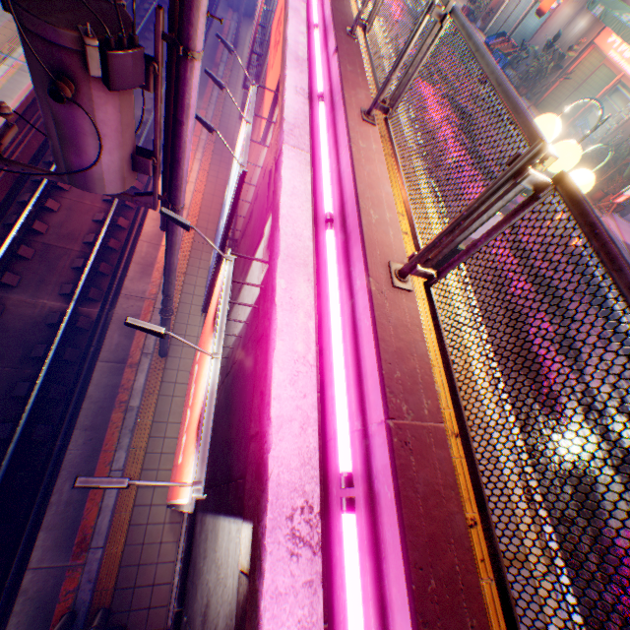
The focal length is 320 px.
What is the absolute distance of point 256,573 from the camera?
2139mm

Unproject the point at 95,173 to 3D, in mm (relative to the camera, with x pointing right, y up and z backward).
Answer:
(-2345, 1513, -3373)

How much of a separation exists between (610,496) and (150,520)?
8.19m

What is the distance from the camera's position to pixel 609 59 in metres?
11.3

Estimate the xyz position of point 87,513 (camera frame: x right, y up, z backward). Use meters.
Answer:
(-4.62, -4.02, -6.39)

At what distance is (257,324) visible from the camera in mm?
4699

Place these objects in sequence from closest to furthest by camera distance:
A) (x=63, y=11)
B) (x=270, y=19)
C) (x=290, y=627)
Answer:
(x=290, y=627)
(x=63, y=11)
(x=270, y=19)

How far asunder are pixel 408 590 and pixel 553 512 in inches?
134

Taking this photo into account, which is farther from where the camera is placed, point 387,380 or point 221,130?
point 221,130

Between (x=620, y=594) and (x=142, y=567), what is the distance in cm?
797

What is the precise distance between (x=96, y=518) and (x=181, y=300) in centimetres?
546

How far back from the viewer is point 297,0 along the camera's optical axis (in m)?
7.28

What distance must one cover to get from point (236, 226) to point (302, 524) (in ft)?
33.4

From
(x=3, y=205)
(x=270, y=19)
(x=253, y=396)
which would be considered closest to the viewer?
(x=253, y=396)

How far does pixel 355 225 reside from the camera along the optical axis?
2.95m

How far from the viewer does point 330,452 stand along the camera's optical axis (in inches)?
102

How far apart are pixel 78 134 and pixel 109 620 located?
8048 millimetres

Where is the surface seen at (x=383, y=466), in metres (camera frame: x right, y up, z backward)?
(0.42, -0.93, -1.95)

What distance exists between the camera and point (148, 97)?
14.8 meters

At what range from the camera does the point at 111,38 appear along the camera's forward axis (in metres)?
2.42

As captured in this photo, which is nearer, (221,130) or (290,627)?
(290,627)

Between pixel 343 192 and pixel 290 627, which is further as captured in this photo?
pixel 343 192

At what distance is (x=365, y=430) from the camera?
86.1 inches
